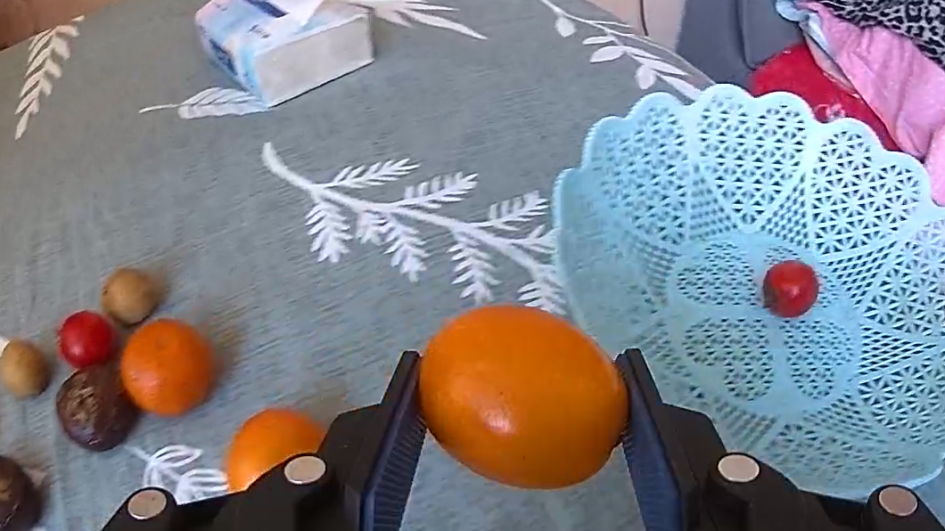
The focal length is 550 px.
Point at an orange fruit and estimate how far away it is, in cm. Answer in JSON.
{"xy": [519, 394], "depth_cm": 9.6}
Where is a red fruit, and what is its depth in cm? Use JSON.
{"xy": [792, 285], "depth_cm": 22.5}
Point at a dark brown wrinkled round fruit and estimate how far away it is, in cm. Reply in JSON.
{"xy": [98, 414], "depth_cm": 15.9}
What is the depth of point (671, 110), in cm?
26.7
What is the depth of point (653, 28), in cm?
155.1
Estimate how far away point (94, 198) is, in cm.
26.2
